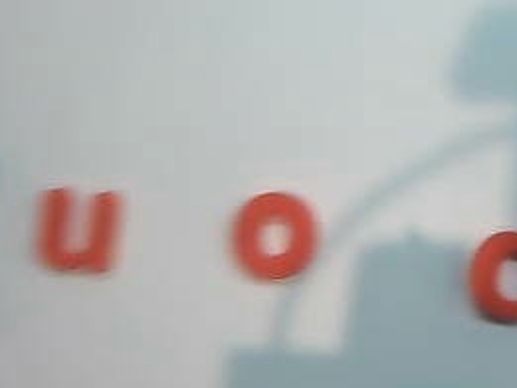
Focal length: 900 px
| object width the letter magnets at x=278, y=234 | 2.5 cm |
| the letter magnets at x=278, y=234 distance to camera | 26.0 cm |
